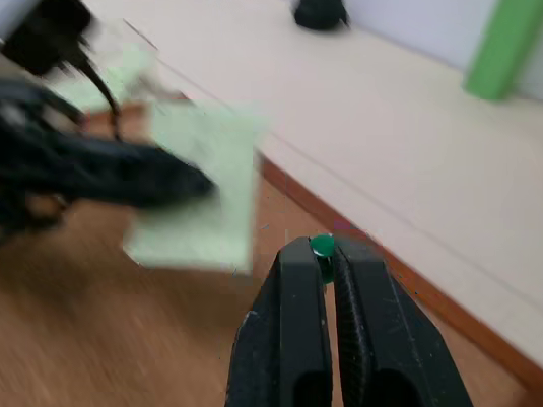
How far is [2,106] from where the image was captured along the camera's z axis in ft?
0.528

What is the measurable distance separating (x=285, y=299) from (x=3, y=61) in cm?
17.7

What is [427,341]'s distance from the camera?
6.3 centimetres

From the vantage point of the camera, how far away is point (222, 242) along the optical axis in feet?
0.580

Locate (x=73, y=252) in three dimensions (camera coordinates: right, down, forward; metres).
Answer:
(-0.118, 0.029, 0.238)

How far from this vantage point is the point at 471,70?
1.816ft

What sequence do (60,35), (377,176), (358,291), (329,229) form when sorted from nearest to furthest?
(358,291) < (60,35) < (329,229) < (377,176)

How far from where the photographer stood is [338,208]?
325 millimetres

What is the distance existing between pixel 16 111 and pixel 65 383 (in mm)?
120

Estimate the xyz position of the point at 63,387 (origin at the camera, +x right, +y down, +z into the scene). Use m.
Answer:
(-0.094, 0.083, 0.178)

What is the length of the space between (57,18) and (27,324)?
0.146 meters

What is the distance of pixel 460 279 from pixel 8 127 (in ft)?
0.922

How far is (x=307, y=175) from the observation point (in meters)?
0.357

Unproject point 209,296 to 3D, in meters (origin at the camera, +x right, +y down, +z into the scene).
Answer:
(-0.035, 0.053, 0.225)

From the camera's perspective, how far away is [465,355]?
0.214 m

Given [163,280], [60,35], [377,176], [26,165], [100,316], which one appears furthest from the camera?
[377,176]

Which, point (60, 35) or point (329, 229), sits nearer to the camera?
point (60, 35)

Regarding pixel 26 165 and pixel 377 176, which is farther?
pixel 377 176

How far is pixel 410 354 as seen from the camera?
0.059 m

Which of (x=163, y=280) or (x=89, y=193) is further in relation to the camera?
(x=163, y=280)

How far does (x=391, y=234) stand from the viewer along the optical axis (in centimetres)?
30.8

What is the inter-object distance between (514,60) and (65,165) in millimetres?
564

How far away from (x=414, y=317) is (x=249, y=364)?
0.029m
